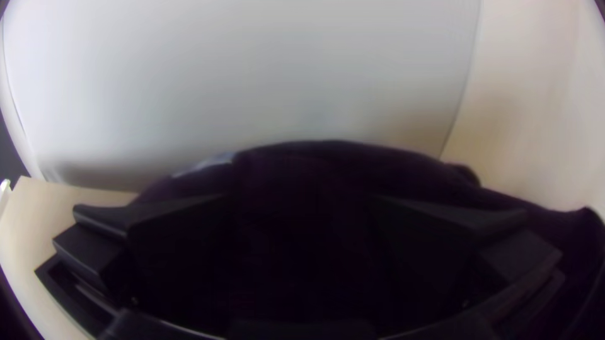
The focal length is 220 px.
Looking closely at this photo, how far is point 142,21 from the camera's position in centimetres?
27.2

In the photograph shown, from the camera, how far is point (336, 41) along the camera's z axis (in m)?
0.348

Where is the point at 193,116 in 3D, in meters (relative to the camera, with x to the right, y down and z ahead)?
(-0.226, -0.057, 0.405)

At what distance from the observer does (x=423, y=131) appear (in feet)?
1.619

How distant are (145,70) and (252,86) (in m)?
0.231

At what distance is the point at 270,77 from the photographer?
37.7 centimetres

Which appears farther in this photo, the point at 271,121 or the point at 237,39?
the point at 271,121

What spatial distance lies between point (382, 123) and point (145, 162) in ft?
1.972

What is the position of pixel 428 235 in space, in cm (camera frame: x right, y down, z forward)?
(4.0, 2.9, 5.6)

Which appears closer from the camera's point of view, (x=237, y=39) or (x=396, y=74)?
(x=237, y=39)

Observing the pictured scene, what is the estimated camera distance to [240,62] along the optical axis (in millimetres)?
353

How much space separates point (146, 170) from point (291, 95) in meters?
0.444

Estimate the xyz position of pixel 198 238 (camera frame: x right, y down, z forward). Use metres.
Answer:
(-0.040, 0.036, 0.071)

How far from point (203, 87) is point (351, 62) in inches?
11.11

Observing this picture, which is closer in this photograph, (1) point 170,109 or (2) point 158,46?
(2) point 158,46

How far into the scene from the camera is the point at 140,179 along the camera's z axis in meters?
0.493

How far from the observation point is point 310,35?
0.337m

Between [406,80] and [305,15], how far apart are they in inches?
9.58

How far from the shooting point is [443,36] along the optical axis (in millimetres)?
343

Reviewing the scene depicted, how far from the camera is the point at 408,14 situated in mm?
316

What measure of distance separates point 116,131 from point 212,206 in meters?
0.546
